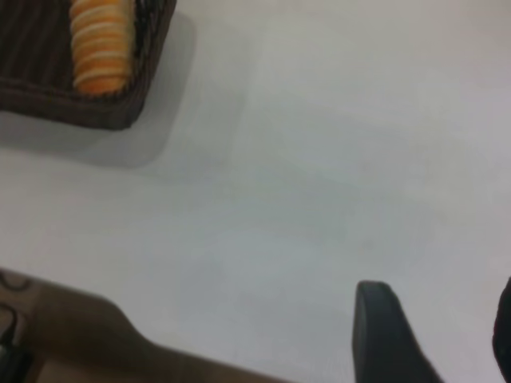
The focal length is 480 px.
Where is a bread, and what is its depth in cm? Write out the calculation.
Pixel: (100, 40)
Opposite edges: (71, 47), (133, 47)
Apparent size = 133 − 71 = 62 px
Real size ≈ 5.6 cm
Distance from the camera = focal length × real size / apparent size = 480 × 5.6 / 62 = 43.4 cm
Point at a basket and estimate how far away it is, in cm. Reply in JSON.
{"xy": [88, 107], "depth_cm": 38.8}
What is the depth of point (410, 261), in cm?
43.5
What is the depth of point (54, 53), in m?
0.506
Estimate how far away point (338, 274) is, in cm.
42.8
